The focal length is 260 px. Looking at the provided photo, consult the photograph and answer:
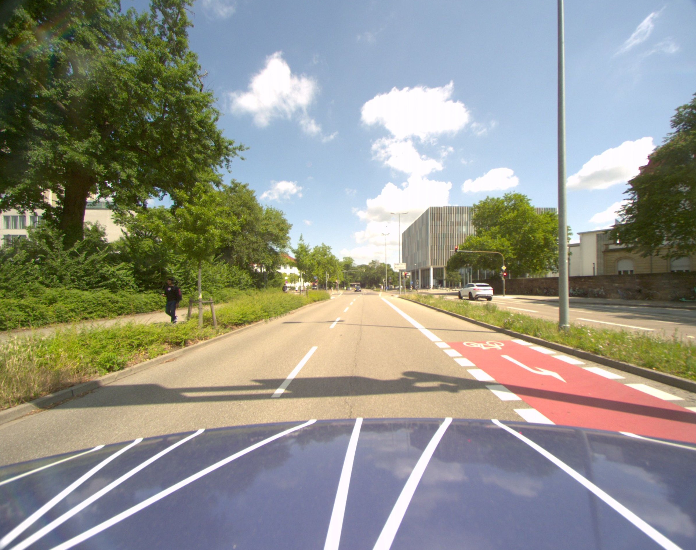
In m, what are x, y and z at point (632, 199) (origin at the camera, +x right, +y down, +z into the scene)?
(23.10, -6.11, 20.64)

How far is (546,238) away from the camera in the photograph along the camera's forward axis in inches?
1412

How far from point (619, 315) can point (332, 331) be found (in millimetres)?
16014

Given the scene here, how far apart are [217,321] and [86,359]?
4.57 metres

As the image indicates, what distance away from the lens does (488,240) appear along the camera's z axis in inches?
1443

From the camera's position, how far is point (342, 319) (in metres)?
12.9

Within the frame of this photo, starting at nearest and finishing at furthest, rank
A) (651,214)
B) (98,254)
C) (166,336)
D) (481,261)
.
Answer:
(166,336) → (98,254) → (651,214) → (481,261)

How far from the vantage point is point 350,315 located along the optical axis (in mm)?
14097

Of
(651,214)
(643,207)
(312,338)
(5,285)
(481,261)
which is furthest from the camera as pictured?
(481,261)

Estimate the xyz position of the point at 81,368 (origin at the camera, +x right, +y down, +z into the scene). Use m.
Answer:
(-4.70, 1.67, 4.82)

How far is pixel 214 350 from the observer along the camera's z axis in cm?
725

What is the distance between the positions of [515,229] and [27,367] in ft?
150

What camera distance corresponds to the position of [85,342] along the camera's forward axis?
531 cm

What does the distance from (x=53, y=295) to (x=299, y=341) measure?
9686mm

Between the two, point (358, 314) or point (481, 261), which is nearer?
point (358, 314)

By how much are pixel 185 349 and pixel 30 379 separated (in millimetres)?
3172

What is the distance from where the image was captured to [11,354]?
4524 millimetres

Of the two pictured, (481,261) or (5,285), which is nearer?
(5,285)

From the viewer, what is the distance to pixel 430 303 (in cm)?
1576

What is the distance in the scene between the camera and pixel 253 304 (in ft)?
40.2

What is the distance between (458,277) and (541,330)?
68.2 m

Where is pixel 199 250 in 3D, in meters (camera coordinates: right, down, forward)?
(-4.19, -0.67, 7.71)

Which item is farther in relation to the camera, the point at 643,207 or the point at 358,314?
the point at 643,207
